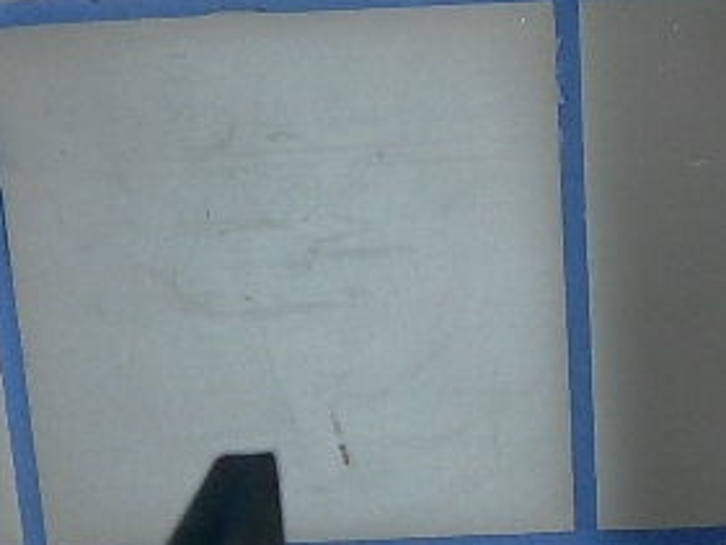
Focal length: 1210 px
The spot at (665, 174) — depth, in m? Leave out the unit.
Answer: 0.48
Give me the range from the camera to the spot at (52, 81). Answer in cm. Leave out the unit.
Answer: 51
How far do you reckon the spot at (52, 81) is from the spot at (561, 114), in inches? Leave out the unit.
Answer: 8
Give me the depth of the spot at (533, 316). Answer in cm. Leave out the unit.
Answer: 50
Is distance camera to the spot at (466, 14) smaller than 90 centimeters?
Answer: yes
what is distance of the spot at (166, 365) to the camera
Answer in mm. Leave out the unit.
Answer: 534
